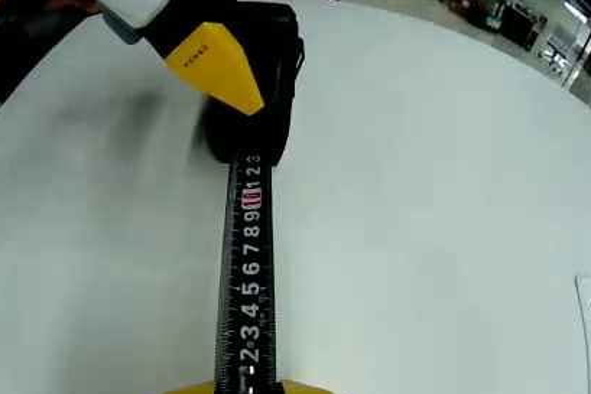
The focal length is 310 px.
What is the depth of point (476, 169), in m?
0.190
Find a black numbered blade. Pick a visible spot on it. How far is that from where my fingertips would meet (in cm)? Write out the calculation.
Where the fingertips would meet: pixel (263, 379), depth ≈ 12.5 cm
Black numbered blade: pixel (246, 355), depth ≈ 11.5 cm
Ahead = object depth - fingertip depth = 11.5 - 12.5 = -1.0 cm
Right of the fingertips ≈ -0.7 cm
Down from the fingertips ≈ -1.6 cm
Total distance = sqrt(ahead^2 + right^2 + down^2) = sqrt((-1.0)^2 + (-0.7)^2 + (-1.6)^2) = 2.0 cm
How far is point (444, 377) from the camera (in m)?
0.124
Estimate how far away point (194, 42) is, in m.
0.107
